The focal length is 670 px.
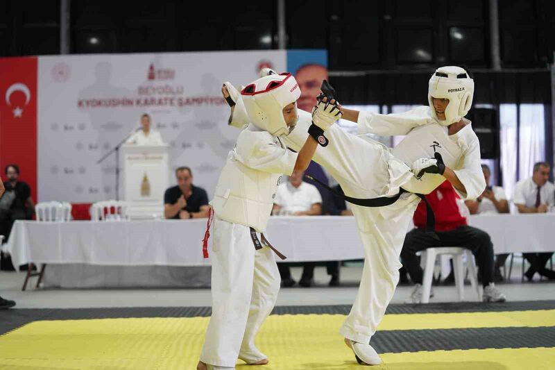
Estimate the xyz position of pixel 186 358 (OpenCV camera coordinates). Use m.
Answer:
(-0.43, 0.82, 3.16)

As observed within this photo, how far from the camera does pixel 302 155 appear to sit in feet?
8.70

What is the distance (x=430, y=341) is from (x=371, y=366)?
70cm

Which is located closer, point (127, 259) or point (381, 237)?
point (381, 237)

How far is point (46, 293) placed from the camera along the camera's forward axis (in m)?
6.51

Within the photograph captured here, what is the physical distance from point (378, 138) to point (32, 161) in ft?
17.6

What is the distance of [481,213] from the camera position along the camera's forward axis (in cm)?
736

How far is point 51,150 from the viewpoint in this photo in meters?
9.66

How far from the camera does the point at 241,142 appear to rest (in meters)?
2.72

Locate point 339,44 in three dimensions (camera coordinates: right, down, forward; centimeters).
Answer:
(109, -248, 1173)

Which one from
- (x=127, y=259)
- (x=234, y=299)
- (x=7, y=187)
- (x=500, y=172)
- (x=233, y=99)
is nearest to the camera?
(x=234, y=299)

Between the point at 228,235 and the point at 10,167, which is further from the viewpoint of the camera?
the point at 10,167

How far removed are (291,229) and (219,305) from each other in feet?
12.6

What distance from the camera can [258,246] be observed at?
9.05ft

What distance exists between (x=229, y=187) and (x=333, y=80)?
8.93 meters

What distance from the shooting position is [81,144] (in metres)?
9.66

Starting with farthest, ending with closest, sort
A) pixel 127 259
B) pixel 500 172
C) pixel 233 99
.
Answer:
pixel 500 172
pixel 127 259
pixel 233 99

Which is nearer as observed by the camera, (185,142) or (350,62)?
(185,142)

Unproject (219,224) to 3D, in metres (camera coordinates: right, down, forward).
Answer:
(-0.24, 0.16, 2.73)

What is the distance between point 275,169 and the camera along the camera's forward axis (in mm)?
2639

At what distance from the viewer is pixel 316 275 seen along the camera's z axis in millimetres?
8602

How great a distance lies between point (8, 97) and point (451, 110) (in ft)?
26.7

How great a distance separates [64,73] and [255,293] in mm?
7769
